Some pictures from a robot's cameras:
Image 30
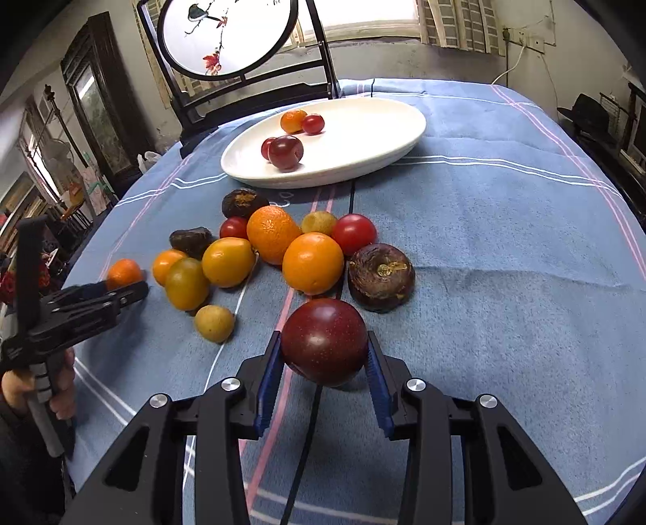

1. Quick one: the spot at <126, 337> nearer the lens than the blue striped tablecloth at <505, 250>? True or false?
false
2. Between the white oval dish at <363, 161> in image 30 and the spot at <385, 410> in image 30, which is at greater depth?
white oval dish at <363, 161> in image 30
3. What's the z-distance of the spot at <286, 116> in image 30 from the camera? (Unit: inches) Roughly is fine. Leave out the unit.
12
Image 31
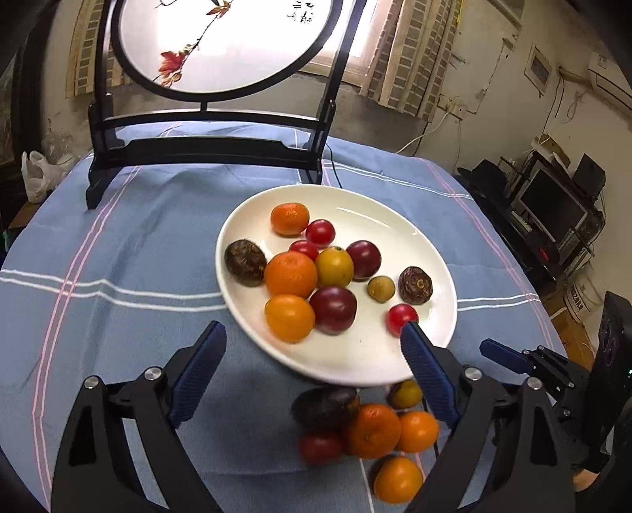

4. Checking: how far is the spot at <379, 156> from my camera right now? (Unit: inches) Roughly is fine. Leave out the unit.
22
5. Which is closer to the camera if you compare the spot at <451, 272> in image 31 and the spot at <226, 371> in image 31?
spot at <226, 371> in image 31
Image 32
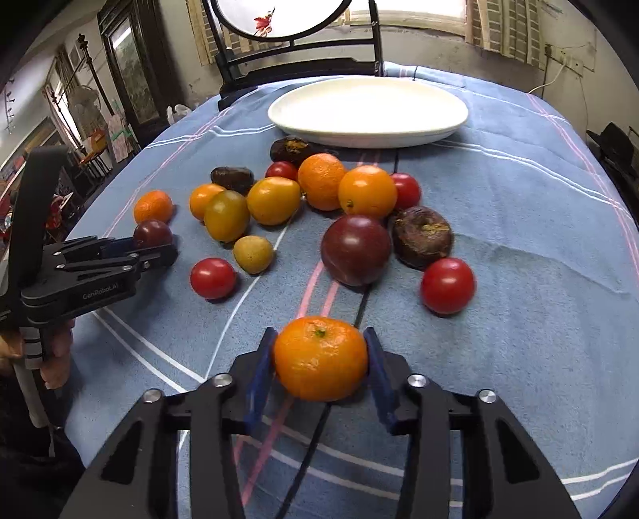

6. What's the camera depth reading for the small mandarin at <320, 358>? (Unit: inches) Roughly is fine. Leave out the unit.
4
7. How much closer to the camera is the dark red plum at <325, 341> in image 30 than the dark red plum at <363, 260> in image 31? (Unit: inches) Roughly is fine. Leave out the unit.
5
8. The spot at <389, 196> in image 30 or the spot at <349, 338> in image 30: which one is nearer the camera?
spot at <349, 338> in image 30
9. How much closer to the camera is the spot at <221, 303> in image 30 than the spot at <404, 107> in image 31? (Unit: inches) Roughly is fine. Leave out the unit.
23
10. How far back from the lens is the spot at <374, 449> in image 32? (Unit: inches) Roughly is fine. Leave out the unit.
4
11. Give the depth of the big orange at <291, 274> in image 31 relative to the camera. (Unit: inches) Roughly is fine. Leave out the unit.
8
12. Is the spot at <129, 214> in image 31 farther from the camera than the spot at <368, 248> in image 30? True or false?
true
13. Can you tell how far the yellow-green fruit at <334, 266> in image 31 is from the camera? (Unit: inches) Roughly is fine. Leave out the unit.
8
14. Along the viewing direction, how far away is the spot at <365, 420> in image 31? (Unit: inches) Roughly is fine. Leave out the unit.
5
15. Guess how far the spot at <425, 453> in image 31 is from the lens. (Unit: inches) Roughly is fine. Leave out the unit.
6
